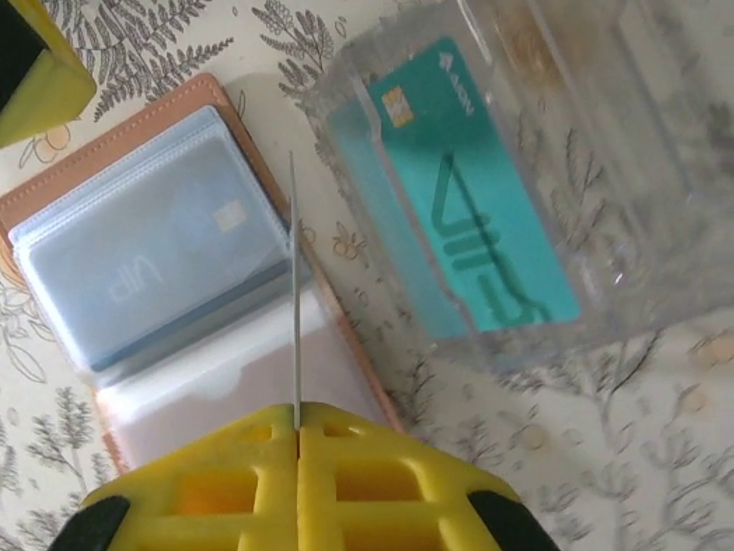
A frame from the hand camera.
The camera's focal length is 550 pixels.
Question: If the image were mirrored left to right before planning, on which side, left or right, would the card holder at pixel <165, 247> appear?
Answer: right

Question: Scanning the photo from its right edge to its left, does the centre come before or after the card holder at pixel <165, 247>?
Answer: before

